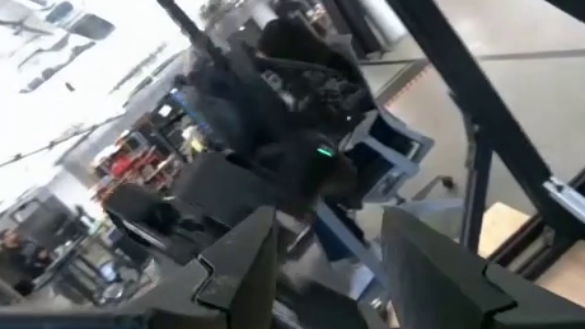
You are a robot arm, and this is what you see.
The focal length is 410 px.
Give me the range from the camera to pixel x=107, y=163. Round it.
around 508 cm
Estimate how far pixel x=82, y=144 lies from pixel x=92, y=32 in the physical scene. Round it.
around 133 cm
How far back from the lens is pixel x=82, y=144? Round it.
around 503 cm
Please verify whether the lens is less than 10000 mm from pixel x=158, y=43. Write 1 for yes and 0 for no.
1
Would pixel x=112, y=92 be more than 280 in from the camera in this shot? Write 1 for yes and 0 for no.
0
